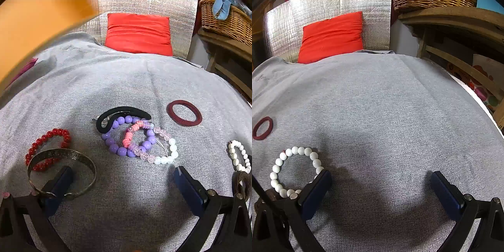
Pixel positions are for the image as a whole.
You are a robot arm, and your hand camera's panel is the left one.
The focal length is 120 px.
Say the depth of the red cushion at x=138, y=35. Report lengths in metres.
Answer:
0.531
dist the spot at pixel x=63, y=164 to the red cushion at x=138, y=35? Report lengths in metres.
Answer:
0.715
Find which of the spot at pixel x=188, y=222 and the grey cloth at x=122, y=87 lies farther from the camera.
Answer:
grey cloth at x=122, y=87
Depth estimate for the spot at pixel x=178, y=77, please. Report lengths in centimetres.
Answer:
27.0
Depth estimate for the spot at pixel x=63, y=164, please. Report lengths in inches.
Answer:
4.2
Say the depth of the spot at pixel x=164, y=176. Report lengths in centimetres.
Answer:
9.9
